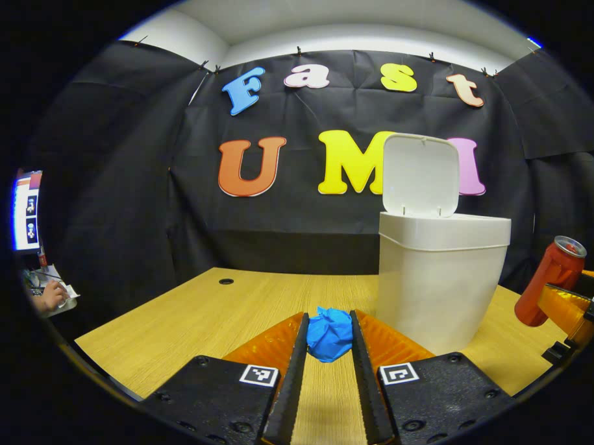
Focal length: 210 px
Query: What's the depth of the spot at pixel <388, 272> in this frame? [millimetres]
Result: Approx. 294 millimetres.
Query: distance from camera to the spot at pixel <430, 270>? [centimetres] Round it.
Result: Approx. 20 centimetres.
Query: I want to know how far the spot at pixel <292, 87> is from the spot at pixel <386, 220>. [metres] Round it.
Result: Approx. 0.87 metres.
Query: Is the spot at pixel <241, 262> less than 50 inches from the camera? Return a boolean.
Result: True
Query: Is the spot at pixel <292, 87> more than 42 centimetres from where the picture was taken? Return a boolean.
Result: True
